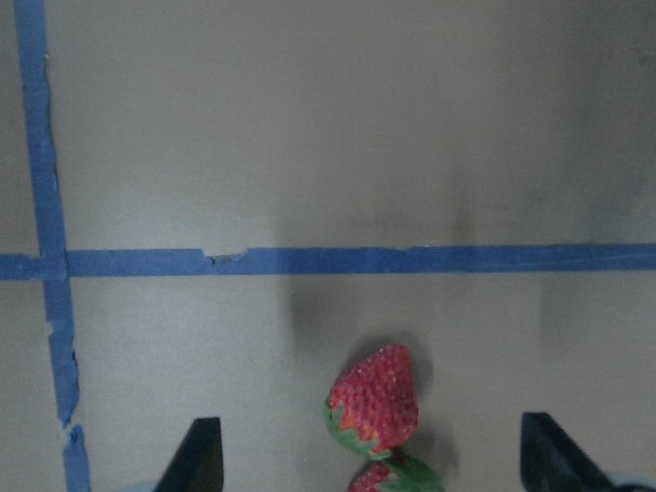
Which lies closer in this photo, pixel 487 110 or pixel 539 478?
pixel 539 478

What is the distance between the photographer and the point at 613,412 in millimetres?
194

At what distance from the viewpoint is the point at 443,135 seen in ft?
0.573

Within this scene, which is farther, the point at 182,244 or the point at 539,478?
the point at 182,244

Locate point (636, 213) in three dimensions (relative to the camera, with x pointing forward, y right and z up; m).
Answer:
(0.179, 0.110, 0.012)

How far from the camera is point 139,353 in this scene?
0.622 ft

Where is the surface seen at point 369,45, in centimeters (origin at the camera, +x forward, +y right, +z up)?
(16.9, 1.4, 6.7)

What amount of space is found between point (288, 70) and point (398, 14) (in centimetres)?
4.1

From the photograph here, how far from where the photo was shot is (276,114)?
0.173 m

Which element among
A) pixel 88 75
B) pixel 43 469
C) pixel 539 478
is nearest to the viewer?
pixel 539 478

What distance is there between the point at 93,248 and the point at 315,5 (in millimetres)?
115

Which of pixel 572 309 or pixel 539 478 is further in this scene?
pixel 572 309

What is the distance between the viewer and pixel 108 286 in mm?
185

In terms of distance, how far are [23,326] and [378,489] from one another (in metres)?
0.143

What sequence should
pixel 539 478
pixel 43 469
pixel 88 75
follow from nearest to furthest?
pixel 539 478 → pixel 88 75 → pixel 43 469

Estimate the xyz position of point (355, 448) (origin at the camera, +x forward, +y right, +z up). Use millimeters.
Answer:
(169, 9, -68)

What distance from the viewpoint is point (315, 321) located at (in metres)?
0.188

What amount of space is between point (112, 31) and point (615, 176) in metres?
0.180

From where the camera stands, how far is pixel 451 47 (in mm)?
169

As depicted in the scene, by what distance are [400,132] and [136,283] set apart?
0.360 ft

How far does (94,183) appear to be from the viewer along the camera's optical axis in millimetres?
178

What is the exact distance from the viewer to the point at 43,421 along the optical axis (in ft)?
0.637
